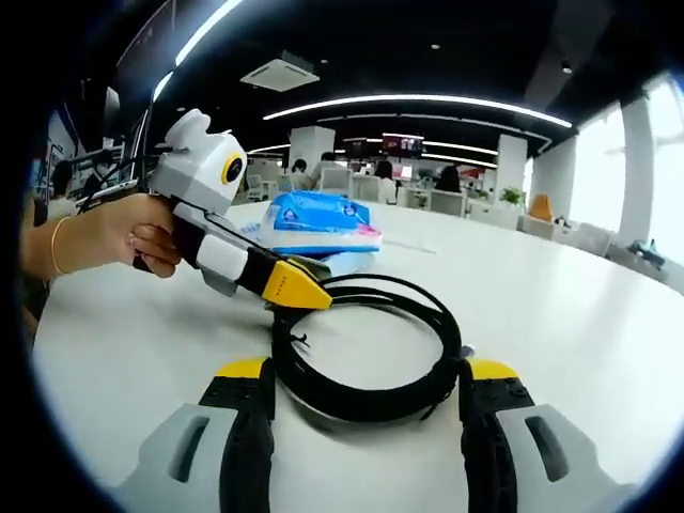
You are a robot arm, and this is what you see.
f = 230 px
Question: Report the depth value at pixel [440, 115]. Report lengths in m.
Answer: 4.343 m

Question: I need to know which of pixel [228, 242] and pixel [327, 215] is farther from the camera.
Answer: Pixel [327, 215]

Question: Report the depth value at pixel [308, 137]. Report lengths in m.
Answer: 4.942 m

Question: Which is closest to the camera between pixel [415, 362] and pixel [482, 160]?
Answer: Pixel [415, 362]

Question: Where along the depth axis is pixel [532, 246], counting from the camera in m?
Answer: 0.540 m

Question: Tell me how far it is between pixel [532, 246] and pixel [228, 242]. Report lengths in m.
Answer: 0.717 m

Question: In the actual world, pixel [308, 137] is how far from pixel [327, 215] in m?
Answer: 5.745 m

